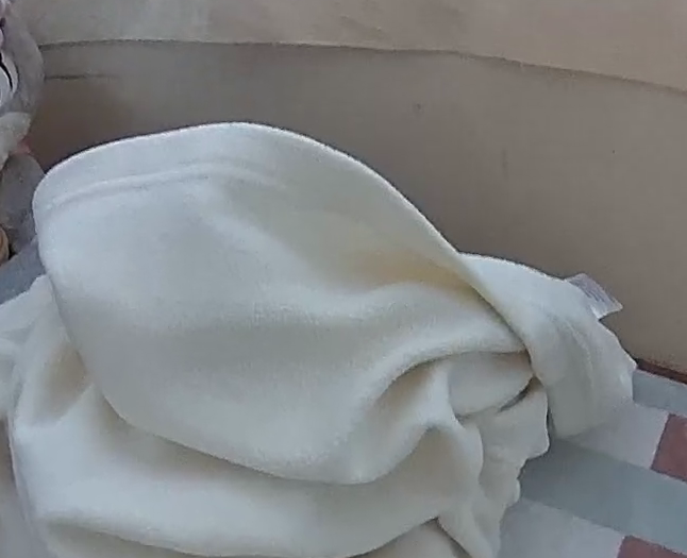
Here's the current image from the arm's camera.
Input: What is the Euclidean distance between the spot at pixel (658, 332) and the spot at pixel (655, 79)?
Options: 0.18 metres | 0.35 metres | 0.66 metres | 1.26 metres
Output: 0.18 metres
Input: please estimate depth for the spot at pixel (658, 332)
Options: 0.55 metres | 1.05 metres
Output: 0.55 metres
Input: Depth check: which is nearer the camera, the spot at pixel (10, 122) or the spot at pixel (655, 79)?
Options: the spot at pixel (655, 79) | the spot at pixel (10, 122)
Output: the spot at pixel (655, 79)
